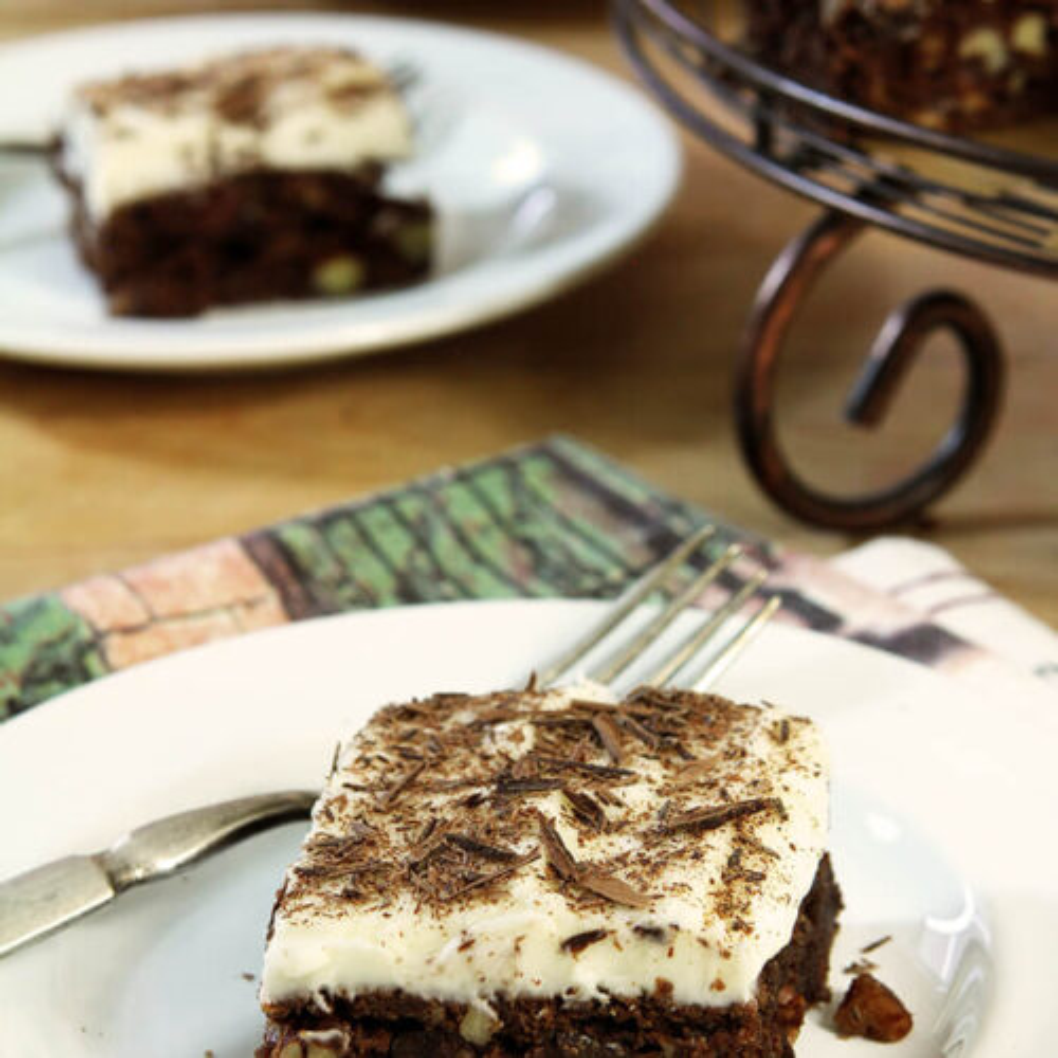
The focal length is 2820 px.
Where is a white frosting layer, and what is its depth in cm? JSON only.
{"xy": [549, 919], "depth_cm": 30.1}
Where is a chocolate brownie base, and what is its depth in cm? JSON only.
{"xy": [254, 244], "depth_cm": 54.0}
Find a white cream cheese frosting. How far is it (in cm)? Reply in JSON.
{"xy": [527, 919], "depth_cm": 30.1}
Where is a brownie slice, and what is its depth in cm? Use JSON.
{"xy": [244, 183], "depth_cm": 53.7}
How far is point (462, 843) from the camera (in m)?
0.311
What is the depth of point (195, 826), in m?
0.337
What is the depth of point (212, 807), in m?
0.340
